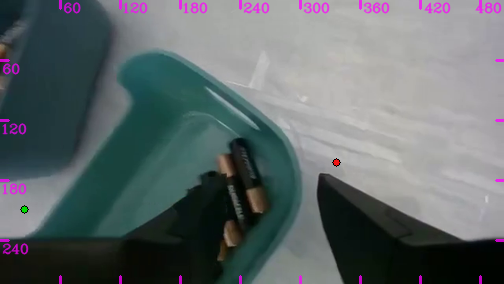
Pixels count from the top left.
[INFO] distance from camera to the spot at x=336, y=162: 6.0 inches.
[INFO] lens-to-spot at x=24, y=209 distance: 8.0 inches.
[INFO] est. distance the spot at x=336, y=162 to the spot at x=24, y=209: 9.4 inches.
